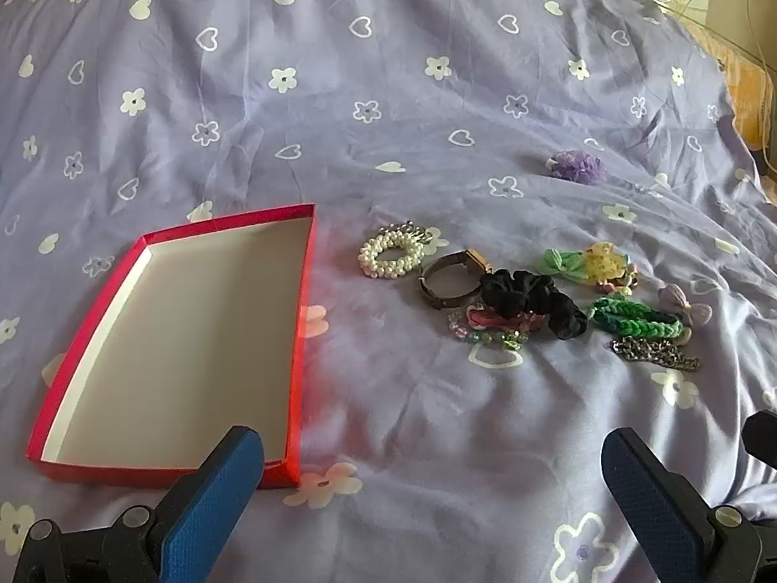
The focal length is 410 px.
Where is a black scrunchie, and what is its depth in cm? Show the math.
Position in the image: (515, 294)
Edge pixels: (480, 279), (587, 319)
Size in the image = √((587 − 480)² + (319 − 279)²) = 114 px
Actual size ≈ 8.6 cm
Distance from the camera = focal length × actual size ÷ size in the image = 410 × 8.6 ÷ 114 = 30.9 cm
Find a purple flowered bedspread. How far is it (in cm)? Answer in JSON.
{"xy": [453, 571], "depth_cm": 15.3}
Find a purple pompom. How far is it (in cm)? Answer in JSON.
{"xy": [577, 167], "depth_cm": 48.6}
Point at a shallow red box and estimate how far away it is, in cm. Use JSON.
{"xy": [188, 347], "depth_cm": 27.6}
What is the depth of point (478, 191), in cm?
44.6
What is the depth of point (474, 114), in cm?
58.3
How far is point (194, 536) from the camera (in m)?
0.064
